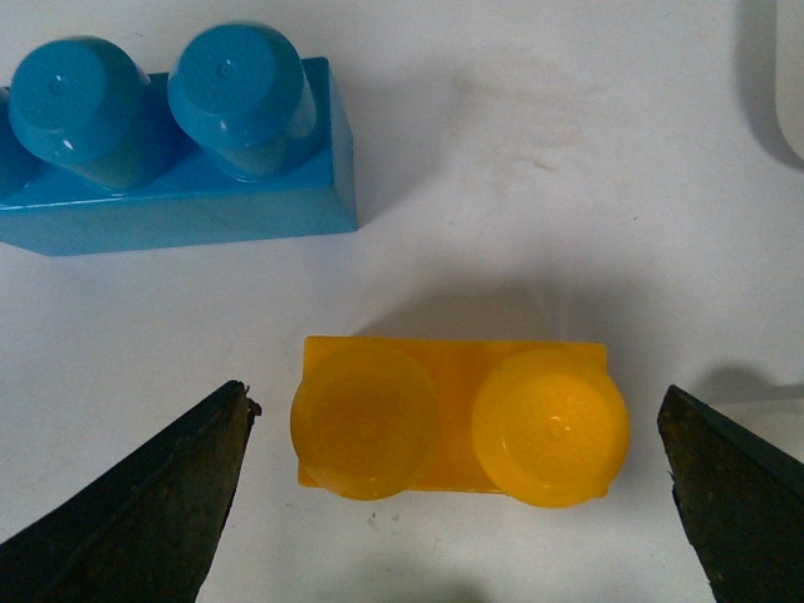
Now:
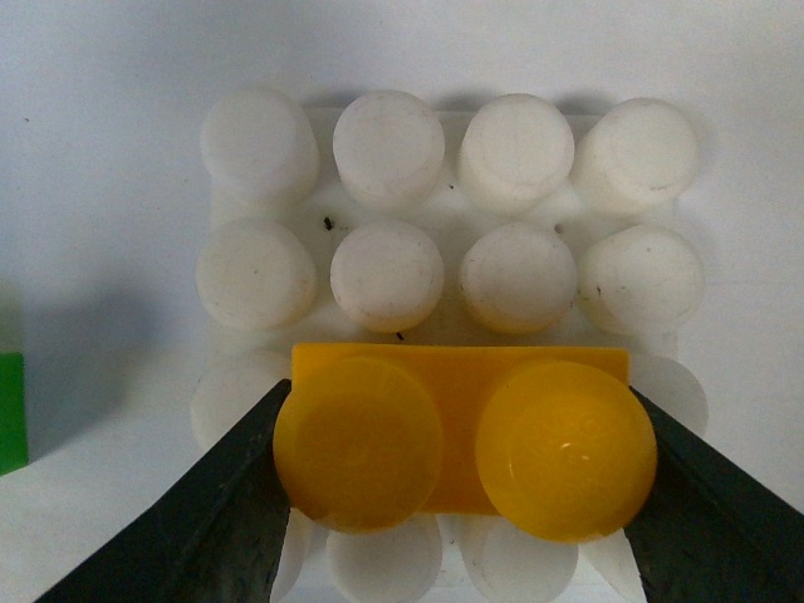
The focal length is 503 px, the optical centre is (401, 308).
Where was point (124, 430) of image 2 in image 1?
out of view
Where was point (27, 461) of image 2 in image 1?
out of view
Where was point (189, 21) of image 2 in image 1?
[679, 307]
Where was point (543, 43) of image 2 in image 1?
out of view
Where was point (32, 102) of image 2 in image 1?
hidden
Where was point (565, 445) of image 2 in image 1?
moved
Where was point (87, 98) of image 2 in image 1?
hidden
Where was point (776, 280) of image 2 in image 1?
out of view
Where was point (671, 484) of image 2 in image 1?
on the gripper
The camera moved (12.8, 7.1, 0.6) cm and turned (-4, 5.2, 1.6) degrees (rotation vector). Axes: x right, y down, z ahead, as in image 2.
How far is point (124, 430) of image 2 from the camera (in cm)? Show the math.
Match in image 1: out of view, so can't triangulate
Depth ≈ 13.4 cm
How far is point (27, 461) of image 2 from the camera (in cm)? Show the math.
Match in image 1: out of view, so can't triangulate
Depth ≈ 13.1 cm
